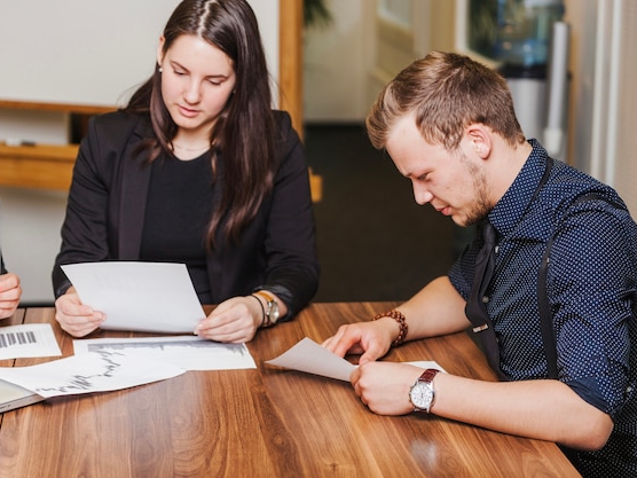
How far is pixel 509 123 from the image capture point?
1811mm

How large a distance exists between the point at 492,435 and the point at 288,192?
1.05 metres

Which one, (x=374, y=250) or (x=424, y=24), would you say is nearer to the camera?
(x=374, y=250)

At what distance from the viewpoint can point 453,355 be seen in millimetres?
2009

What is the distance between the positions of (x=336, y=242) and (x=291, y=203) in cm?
304

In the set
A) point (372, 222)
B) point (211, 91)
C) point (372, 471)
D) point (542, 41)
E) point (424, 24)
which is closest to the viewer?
point (372, 471)

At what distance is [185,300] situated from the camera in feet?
6.67

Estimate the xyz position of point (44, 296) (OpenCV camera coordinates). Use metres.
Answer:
(-1.10, 0.23, 4.14)

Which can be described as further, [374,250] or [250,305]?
[374,250]

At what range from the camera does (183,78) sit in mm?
2345

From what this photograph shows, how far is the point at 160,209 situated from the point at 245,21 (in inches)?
19.7

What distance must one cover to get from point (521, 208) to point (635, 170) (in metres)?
2.61

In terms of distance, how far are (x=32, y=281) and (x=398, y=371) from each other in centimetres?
270

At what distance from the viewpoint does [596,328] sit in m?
1.61

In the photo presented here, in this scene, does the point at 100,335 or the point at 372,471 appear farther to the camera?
the point at 100,335

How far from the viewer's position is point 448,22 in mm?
7449

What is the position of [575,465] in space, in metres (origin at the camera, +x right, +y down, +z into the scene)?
(0.46, 0.41, 1.86)

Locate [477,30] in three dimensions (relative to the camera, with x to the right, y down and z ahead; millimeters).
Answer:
(943, -1239, 6144)

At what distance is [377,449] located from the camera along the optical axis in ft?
5.15

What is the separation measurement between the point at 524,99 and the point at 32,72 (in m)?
2.38

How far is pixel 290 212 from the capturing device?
252 centimetres

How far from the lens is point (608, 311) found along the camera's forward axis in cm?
163

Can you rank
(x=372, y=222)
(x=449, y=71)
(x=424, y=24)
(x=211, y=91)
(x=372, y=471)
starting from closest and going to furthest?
(x=372, y=471) < (x=449, y=71) < (x=211, y=91) < (x=372, y=222) < (x=424, y=24)
